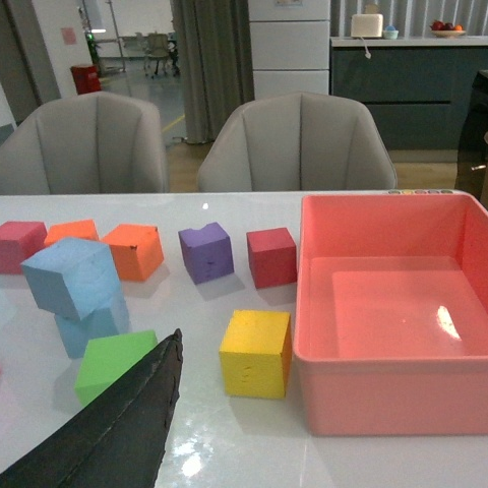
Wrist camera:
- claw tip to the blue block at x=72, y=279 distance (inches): 15
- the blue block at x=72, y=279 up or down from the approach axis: down
